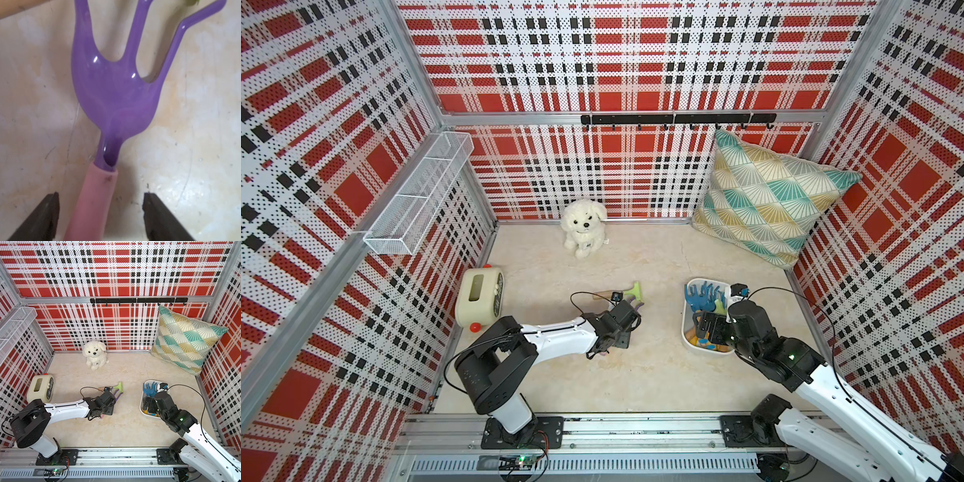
Query: Please compare the surface at <3, 78> and the surface at <194, 69> and say which is nearer to the camera.
Result: surface at <3, 78>
Query: How far do you reckon the surface at <54, 120> is from the surface at <165, 2> (centimeters)? Leave out the unit.
Result: 11.5
Query: In the actual world, the surface at <206, 46> is how far from the surface at <14, 120> (centimeters)? Leave out the unit.
Result: 14.9
